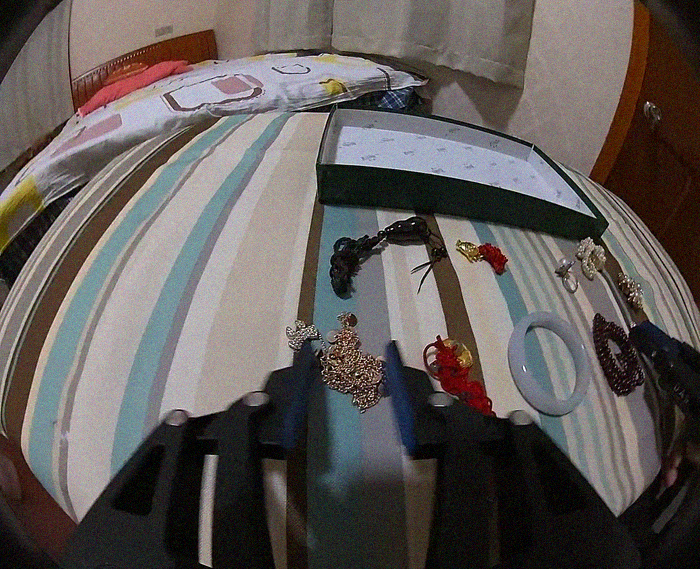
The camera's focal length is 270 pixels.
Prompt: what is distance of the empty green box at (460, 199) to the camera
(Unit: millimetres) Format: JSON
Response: {"value_mm": 202}

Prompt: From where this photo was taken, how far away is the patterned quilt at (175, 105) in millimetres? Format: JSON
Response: {"value_mm": 419}

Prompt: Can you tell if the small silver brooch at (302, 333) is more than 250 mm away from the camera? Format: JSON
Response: {"value": false}

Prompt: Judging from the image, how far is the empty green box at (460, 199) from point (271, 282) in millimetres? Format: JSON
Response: {"value_mm": 160}

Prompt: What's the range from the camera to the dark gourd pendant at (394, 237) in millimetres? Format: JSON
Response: {"value_mm": 182}

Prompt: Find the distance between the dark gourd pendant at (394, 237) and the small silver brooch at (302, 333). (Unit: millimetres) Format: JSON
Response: {"value_mm": 92}

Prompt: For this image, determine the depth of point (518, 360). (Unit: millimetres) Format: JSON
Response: {"value_mm": 129}

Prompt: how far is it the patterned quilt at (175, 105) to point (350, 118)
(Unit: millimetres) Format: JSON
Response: {"value_mm": 444}

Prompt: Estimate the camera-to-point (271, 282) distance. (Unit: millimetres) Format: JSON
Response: {"value_mm": 155}

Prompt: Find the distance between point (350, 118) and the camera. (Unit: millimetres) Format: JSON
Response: {"value_mm": 330}

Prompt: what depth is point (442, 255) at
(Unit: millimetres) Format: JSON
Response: {"value_mm": 181}

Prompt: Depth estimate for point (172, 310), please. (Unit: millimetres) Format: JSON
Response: {"value_mm": 135}

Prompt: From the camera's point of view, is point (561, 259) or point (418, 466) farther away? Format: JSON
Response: {"value": "point (561, 259)"}

